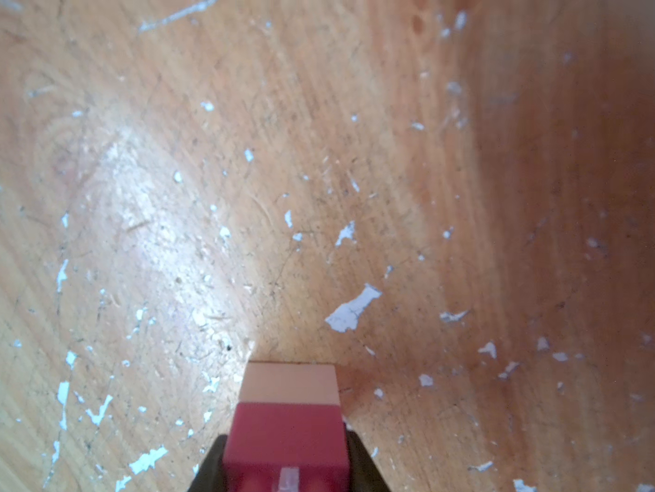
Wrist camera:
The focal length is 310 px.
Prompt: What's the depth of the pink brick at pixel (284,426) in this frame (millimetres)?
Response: Approximately 84 millimetres

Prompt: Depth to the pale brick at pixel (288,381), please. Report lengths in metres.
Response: Approximately 0.097 metres

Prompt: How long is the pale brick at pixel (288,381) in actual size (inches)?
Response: Approximately 1.1 inches

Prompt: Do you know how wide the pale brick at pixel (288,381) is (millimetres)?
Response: Approximately 12 millimetres

